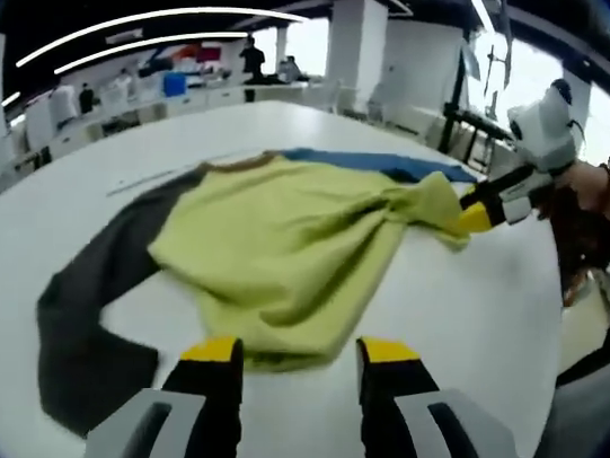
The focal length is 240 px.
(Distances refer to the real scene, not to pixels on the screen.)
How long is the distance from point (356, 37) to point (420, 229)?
14.500ft

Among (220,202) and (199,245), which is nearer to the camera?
(199,245)

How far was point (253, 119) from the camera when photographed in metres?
0.66

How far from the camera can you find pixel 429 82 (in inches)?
131.70

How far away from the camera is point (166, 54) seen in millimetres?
3602

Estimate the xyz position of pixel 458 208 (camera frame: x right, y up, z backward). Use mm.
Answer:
(180, 26, -239)

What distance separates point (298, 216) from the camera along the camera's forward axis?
0.25 meters

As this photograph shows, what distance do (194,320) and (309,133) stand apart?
1.630ft

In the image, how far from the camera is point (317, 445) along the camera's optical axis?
3.49 inches

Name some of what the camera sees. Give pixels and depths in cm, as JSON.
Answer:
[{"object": "long-sleeved shirt", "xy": [277, 244], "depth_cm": 21.2}, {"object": "white table", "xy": [469, 311], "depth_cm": 16.3}]

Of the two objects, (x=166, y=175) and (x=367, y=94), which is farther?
(x=367, y=94)

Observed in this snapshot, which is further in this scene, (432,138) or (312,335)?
(432,138)

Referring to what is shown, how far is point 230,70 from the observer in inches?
174.80

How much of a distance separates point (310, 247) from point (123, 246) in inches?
7.42

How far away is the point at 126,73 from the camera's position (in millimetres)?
3332

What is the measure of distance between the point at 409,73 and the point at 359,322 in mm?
4958

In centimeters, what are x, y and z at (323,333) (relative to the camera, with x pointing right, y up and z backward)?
(1.2, -6.7, -14.5)

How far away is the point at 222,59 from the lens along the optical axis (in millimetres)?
4212
